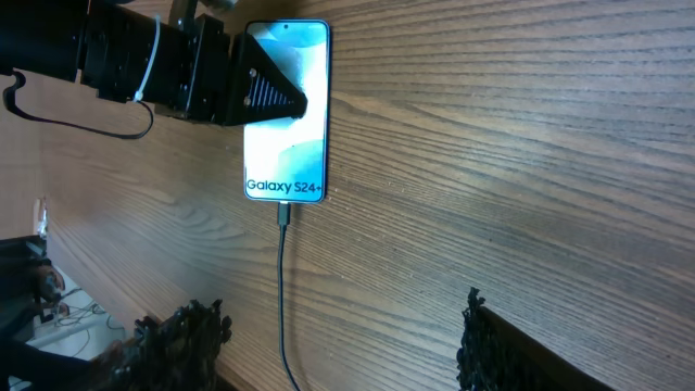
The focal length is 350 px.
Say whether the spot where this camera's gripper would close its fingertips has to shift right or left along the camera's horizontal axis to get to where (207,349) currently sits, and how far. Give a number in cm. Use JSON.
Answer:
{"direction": "left", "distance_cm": 3.4}

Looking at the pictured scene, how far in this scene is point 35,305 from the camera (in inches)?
96.10

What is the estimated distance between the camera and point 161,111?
11.34 inches

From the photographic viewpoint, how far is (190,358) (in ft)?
0.26

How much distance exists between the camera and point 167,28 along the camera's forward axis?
235 millimetres

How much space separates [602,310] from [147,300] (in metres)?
0.57

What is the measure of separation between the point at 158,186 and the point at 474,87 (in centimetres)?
42.5

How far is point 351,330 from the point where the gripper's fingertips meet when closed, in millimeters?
251

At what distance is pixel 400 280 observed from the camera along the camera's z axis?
0.29m

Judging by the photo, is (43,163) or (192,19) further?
(43,163)

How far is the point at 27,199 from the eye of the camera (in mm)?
698

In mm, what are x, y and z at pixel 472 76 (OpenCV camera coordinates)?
(90, -82, 246)

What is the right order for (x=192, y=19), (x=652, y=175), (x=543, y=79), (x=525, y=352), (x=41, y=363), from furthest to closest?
(x=41, y=363), (x=192, y=19), (x=543, y=79), (x=652, y=175), (x=525, y=352)

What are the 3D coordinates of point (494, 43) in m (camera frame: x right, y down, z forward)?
(0.102, -0.101, 0.237)

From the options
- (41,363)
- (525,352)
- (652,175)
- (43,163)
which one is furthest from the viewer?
(41,363)

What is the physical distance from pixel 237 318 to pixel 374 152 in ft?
0.88

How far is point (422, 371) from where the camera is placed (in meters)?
0.29

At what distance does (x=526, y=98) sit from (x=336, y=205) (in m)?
0.17

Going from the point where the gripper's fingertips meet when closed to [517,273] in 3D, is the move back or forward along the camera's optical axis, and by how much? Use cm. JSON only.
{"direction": "forward", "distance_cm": 15.0}

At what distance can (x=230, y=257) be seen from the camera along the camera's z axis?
0.41 meters

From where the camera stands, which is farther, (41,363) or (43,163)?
(41,363)

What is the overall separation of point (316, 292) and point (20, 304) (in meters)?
3.05

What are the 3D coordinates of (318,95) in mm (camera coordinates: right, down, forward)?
(-22, -86, 308)

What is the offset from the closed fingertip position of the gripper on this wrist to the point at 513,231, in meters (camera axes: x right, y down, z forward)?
(0.117, -0.008, 0.148)

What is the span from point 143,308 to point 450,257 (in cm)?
49.5

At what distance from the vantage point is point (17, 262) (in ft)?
7.70

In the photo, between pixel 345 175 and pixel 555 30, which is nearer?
pixel 555 30
